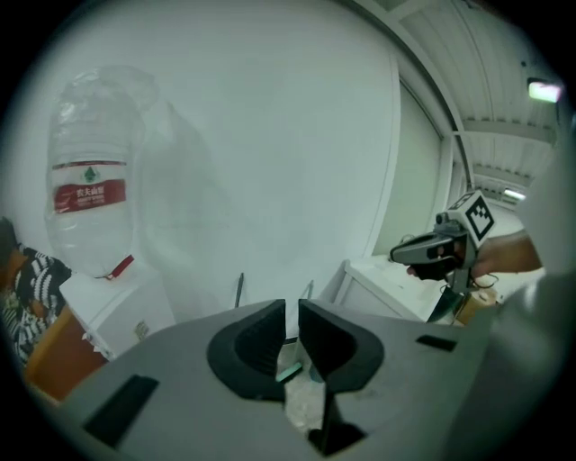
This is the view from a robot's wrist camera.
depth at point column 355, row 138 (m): 0.56
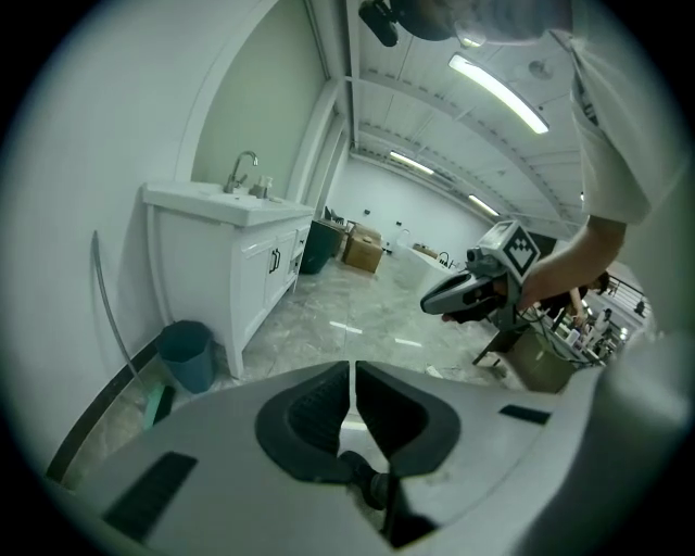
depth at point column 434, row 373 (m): 1.10
